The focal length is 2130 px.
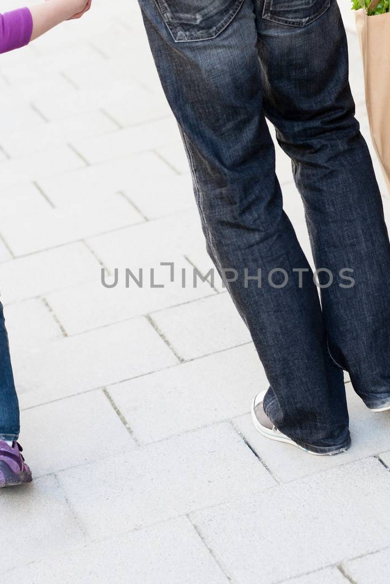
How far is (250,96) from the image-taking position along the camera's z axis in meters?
4.29

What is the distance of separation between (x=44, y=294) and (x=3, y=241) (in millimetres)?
900

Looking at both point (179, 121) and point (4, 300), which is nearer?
point (179, 121)

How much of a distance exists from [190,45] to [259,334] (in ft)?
2.65

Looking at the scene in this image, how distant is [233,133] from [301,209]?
312cm

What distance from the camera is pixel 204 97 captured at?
4.24 metres

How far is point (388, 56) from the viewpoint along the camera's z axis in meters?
4.51

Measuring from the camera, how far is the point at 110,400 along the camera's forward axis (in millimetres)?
5749

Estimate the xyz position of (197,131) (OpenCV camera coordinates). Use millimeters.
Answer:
(5, -327, 4346)

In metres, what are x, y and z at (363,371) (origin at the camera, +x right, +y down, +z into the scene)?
(0.39, 0.18, 4.91)

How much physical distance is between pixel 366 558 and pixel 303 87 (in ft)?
3.21

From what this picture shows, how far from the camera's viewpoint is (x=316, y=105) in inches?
177

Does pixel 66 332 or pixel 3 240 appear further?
pixel 3 240

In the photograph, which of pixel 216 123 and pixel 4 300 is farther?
pixel 4 300

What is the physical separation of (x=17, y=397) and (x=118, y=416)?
0.30 metres

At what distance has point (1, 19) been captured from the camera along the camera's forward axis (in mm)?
4404

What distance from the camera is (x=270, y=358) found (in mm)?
4738

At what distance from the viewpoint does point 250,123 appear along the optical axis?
436 centimetres

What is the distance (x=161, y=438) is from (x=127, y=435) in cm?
12

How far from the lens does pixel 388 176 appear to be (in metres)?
4.89

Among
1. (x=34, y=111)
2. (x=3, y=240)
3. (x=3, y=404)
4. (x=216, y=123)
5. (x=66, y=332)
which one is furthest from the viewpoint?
(x=34, y=111)

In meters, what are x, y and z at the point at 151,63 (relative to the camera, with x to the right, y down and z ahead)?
(-0.22, -1.19, 11.02)

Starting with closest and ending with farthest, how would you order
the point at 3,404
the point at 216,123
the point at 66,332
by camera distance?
the point at 216,123
the point at 3,404
the point at 66,332
